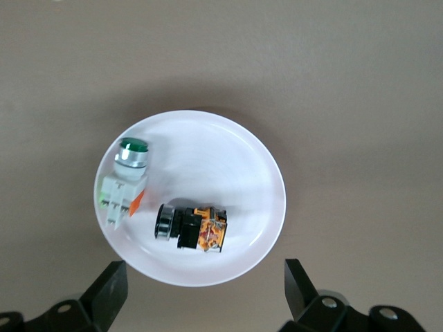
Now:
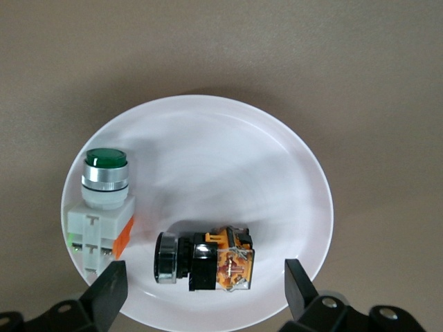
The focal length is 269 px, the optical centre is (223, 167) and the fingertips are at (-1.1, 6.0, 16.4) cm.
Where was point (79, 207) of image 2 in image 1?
[111, 175]
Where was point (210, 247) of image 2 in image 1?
[197, 217]
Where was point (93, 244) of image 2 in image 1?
[116, 202]
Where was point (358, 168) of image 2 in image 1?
[308, 177]
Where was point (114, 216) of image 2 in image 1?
[134, 185]
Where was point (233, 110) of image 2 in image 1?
[226, 124]
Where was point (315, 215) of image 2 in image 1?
[274, 207]
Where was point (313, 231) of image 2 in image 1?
[271, 218]
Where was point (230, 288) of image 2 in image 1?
[207, 249]
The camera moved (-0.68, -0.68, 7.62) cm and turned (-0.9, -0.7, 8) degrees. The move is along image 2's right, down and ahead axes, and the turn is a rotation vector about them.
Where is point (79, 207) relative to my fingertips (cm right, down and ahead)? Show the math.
Same point in image 1: (111, 175)
Lens distortion: small
Without the rotation = (111, 175) rotated by (0.9, 0.7, -8) degrees = (117, 186)
Shift in x = 117 - 79 = 38 px
Pixels from centre = 117 - 223 = -106 px
Depth = (focal length * move right - pixels from centre * move ahead) / shift = (269 * (-0.68) - (-106) * 7.62) / 38 = (-182.92 - (-807.72)) / 38 = 624.8 / 38 = 16.4 cm
Right of the camera = (x - centre x) * depth / focal length = (79 - 223) * 16.4 / 269 = -8.8 cm
Down from the camera = (y - centre y) * depth / focal length = (207 - 167) * 16.4 / 269 = 2.4 cm
Offset = (right, down, depth) - fingertips = (-8.8, 2.4, 16.4) - (-1.1, 6.0, 16.4) = (-7.7, -3.6, 0.0) cm
Is that point where the fingertips would close? no
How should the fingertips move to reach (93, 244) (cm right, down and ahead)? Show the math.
Same point in image 1: (116, 202)
Lens distortion: small
Without the rotation = (116, 202) rotated by (0.9, 0.7, -8) degrees = (126, 212)
Shift in x = 126 - 93 = 33 px
Pixels from centre = 126 - 223 = -97 px
Depth = (focal length * move right - pixels from centre * move ahead) / shift = (269 * (-0.68) - (-97) * 7.62) / 33 = (-182.92 - (-739.14)) / 33 = 556.22 / 33 = 16.9 cm
Right of the camera = (x - centre x) * depth / focal length = (93 - 223) * 16.9 / 269 = -8.2 cm
Down from the camera = (y - centre y) * depth / focal length = (244 - 167) * 16.9 / 269 = 4.8 cm
Offset = (right, down, depth) - fingertips = (-8.2, 4.8, 16.9) - (-1.1, 6.0, 16.4) = (-7.1, -1.2, 0.5) cm
Is that point where the fingertips would close? no
